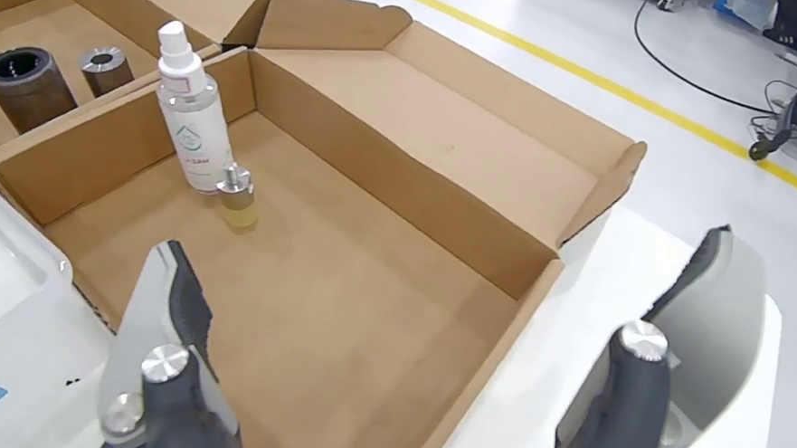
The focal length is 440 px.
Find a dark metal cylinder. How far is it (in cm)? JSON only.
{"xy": [29, 90], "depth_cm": 32.4}
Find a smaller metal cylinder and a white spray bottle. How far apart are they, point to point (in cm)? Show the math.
Smaller metal cylinder: pixel (106, 71), depth ~ 36.9 cm
White spray bottle: pixel (190, 113), depth ~ 30.4 cm
Gap in the image plane ~ 12.5 cm
Depth gap = 36.9 - 30.4 = 6.5 cm
Straight-line distance = sqrt(gap in the image plane**2 + depth gap**2) = sqrt(12.5**2 + 6.5**2) = 14.1 cm
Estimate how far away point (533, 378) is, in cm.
31.9
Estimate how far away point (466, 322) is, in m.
0.333
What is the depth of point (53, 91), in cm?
34.1
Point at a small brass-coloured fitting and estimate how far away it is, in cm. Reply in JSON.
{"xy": [239, 199], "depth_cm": 32.7}
